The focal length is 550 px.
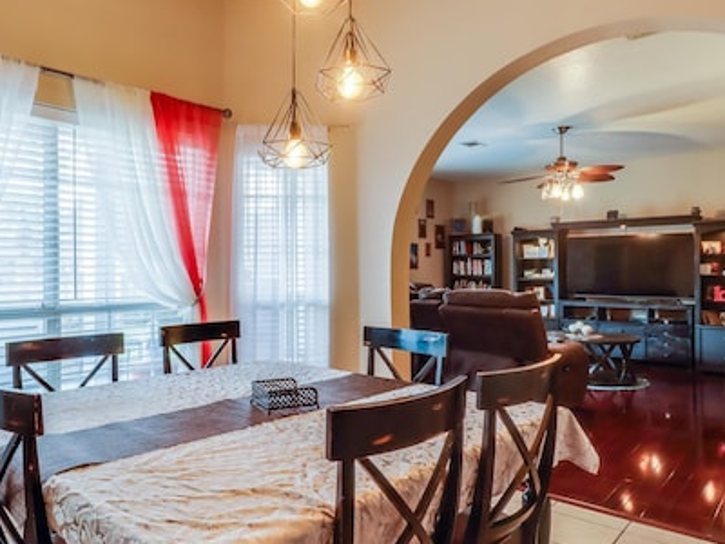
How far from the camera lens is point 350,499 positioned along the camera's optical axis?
1083mm

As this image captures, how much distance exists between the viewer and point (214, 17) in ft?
11.7

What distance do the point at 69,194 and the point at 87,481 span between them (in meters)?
2.00

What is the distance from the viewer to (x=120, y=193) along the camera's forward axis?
2909 millimetres

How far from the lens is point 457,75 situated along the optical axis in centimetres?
322

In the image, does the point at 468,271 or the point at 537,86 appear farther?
the point at 468,271

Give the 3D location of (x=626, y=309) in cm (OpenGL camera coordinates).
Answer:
(354, -52, -804)

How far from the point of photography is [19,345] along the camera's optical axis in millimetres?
2034

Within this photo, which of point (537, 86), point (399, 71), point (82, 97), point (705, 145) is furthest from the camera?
point (705, 145)

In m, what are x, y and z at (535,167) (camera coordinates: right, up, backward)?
(2.40, 1.47, -8.21)

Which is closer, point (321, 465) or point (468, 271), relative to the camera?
point (321, 465)

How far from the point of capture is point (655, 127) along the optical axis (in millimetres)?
6308

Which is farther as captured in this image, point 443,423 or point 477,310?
point 477,310

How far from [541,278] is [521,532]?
709cm

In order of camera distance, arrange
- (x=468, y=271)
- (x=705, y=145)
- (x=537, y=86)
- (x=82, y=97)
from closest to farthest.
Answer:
(x=82, y=97) < (x=537, y=86) < (x=705, y=145) < (x=468, y=271)

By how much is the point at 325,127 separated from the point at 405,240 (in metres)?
0.89

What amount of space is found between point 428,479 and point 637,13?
239cm

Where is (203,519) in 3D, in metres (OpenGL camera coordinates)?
(-0.32, -0.50, -1.08)

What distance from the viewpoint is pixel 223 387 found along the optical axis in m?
2.17

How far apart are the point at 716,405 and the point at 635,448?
1.88m

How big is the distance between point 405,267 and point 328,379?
54.4 inches

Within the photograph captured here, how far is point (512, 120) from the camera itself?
226 inches

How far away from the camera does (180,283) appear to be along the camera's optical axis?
3.16 meters
